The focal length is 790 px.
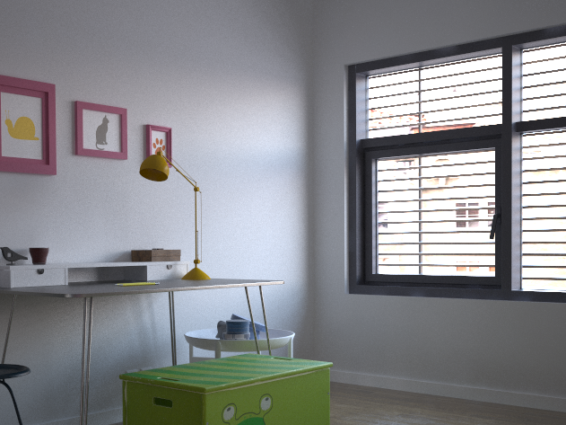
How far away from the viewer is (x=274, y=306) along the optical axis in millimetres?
5162

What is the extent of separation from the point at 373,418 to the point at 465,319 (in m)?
0.96

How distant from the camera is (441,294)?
4.98 m

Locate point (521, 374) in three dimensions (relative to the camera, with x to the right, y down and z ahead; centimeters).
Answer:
(136, 93, 461)

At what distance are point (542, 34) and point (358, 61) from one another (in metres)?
1.18

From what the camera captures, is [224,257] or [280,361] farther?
[224,257]

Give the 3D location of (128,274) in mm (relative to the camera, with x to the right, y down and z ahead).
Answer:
(-810, 324, 4116)

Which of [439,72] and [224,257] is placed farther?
[439,72]

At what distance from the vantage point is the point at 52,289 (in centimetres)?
324

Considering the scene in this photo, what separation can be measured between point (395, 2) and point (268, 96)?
986mm

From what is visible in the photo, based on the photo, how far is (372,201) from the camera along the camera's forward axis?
541 cm

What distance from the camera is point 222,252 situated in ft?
15.7

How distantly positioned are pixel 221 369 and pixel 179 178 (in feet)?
5.15

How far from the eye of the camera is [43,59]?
382 centimetres

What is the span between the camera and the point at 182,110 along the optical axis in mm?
4560

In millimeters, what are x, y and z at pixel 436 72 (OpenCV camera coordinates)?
(966, -881, 5197)

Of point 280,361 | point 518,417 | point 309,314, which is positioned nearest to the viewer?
point 280,361

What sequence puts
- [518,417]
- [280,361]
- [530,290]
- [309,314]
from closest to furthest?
[280,361] < [518,417] < [530,290] < [309,314]

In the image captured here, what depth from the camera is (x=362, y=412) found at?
4.38 m

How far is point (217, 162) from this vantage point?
4.78m

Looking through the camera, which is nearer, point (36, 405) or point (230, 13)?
point (36, 405)

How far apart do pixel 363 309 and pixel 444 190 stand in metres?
0.92

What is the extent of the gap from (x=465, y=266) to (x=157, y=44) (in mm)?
2304
